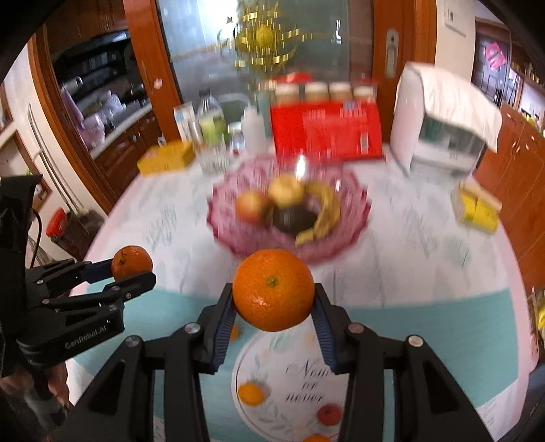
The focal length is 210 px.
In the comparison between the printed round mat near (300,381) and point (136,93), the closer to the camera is the printed round mat near (300,381).
